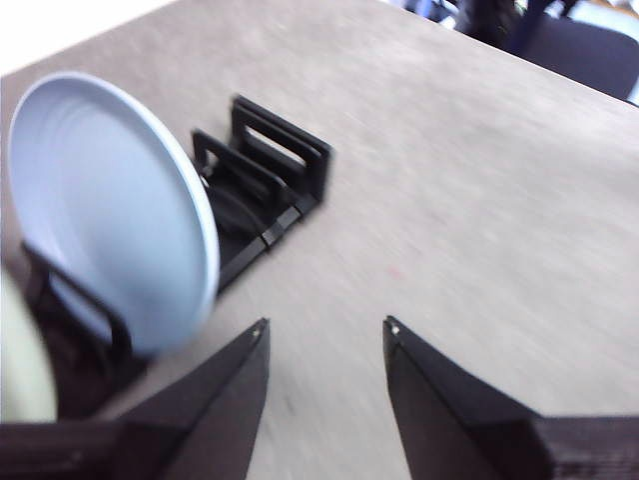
Tell which is farther away: the green plate at (22, 359) or the blue plate at (109, 210).
Answer: The blue plate is further away.
Could you estimate how far pixel (531, 66) is from the camera?
Answer: Roughly 684mm.
From the viewpoint of this shot, is pixel (144, 24) under 1300mm away? Yes or no?
Answer: Yes.
Estimate depth: pixel (425, 159).
Answer: Approximately 536mm.
Which is further into the scene, pixel (612, 122) or pixel (547, 418)?
Answer: My answer is pixel (612, 122).
